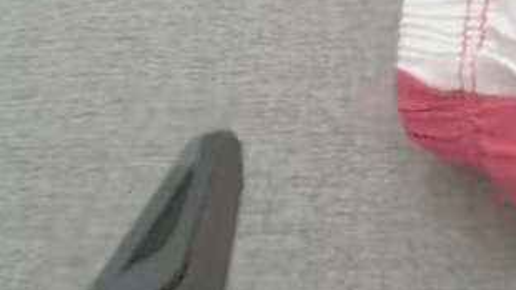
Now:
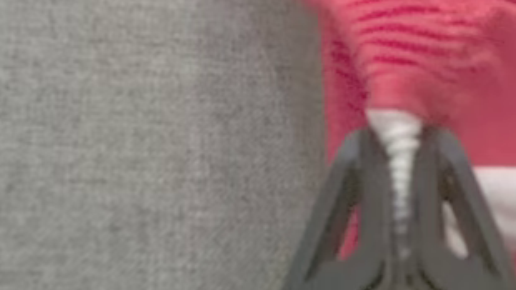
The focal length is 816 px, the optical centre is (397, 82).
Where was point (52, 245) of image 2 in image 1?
out of view
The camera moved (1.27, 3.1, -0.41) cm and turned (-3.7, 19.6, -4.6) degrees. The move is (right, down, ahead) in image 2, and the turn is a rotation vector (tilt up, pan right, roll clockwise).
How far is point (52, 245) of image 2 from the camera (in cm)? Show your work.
Same point in image 1: out of view, so can't triangulate
Estimated depth: about 12.8 cm
